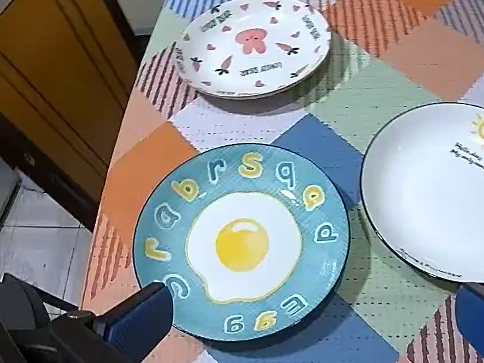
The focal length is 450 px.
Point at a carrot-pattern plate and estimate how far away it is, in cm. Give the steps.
Location: (255, 44)
Opposite edges: (177, 67), (328, 26)
Size in pixels = sqrt((328 - 177)^2 + (67 - 26)^2) = 156 px
True size: about 19.8 cm
Depth = focal length * true size / size in pixels = 450 * 19.8 / 156 = 57.1 cm
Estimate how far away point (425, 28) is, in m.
0.576
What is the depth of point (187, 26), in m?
0.554
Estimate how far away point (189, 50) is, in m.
0.547
